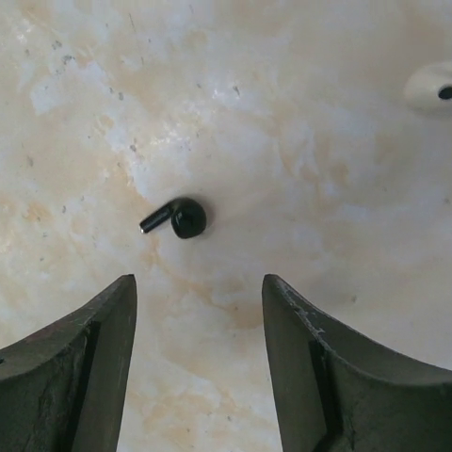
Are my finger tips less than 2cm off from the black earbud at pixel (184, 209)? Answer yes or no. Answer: no
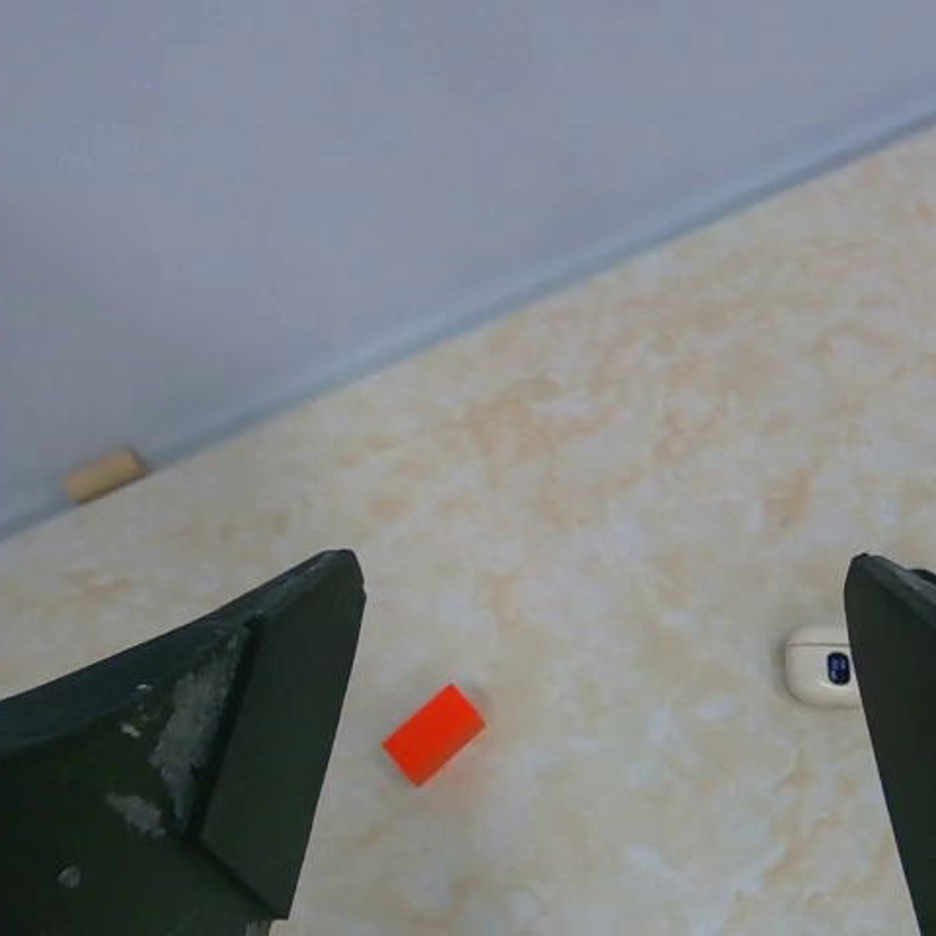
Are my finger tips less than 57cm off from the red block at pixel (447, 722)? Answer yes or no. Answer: yes
